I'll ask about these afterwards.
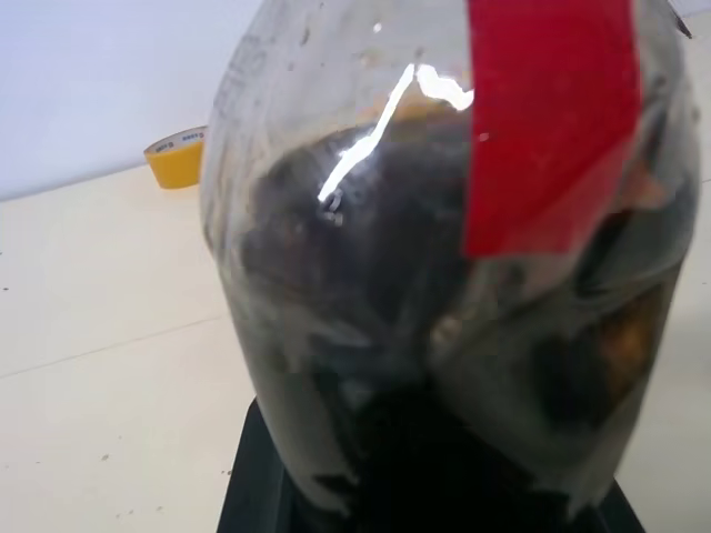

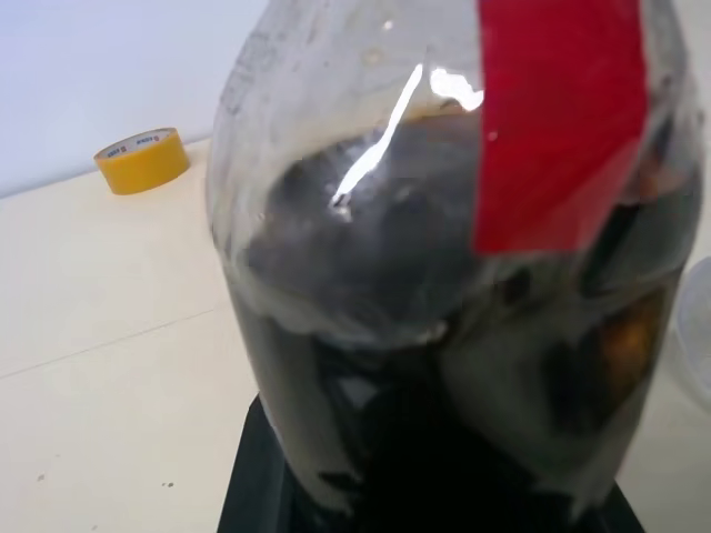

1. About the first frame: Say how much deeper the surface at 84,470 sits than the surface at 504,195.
approx. 71 millimetres
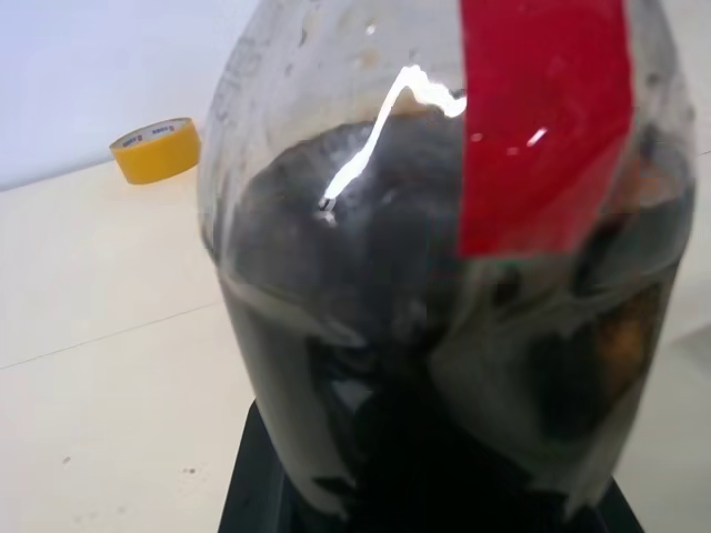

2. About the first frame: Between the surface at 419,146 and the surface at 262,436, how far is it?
approx. 97 millimetres
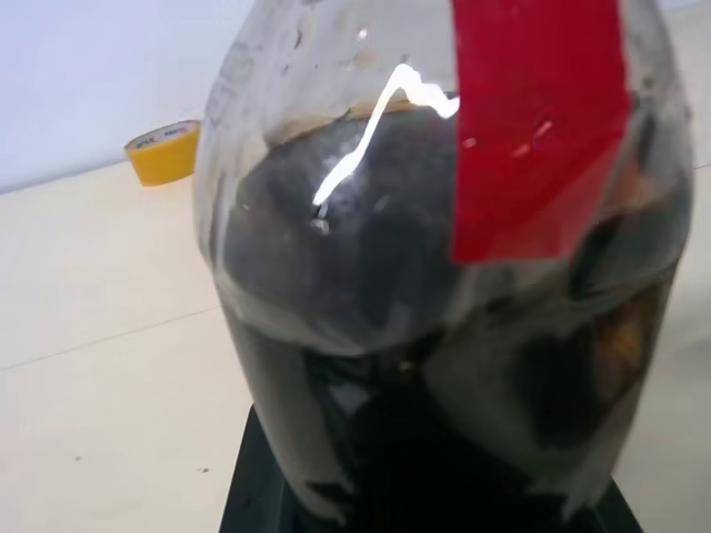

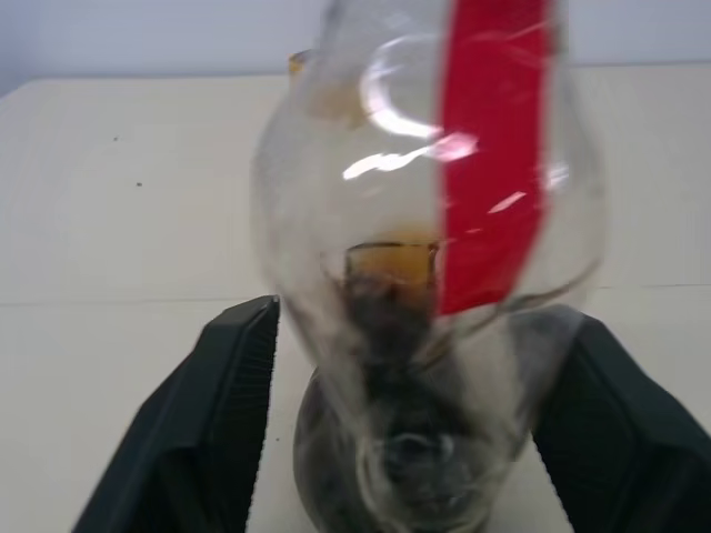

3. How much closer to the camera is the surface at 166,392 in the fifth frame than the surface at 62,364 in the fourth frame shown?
192 millimetres
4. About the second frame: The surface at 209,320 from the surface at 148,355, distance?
approx. 38 millimetres
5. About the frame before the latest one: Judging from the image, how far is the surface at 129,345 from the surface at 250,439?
approx. 223 millimetres
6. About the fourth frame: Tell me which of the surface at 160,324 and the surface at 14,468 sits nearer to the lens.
the surface at 14,468
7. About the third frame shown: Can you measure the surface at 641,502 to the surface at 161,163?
approx. 491 millimetres
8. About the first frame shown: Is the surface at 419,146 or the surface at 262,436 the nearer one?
the surface at 262,436
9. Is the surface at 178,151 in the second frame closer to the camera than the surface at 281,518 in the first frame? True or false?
false
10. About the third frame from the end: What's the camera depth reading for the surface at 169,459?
approx. 181 millimetres
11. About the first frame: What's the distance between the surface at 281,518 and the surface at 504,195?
approx. 99 millimetres
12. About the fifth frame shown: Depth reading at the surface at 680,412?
approx. 64 millimetres
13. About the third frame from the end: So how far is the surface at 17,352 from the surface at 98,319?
approx. 51 millimetres
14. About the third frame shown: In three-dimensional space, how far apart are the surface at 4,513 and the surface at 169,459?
approx. 70 millimetres
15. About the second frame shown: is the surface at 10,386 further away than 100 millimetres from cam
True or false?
true
